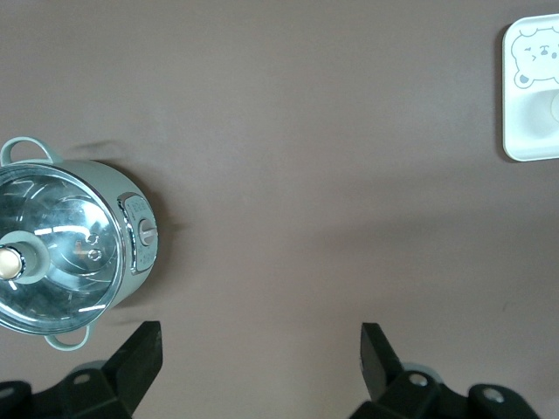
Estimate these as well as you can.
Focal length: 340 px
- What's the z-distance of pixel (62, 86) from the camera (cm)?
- Around 55.7 centimetres.
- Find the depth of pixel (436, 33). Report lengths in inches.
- Around 21.1 inches.
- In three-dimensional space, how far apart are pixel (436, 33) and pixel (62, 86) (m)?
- Around 0.617 metres.
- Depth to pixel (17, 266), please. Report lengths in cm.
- Around 40.8 centimetres.
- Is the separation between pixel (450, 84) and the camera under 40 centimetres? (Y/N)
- N.
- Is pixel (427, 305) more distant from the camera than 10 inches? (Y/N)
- Y.
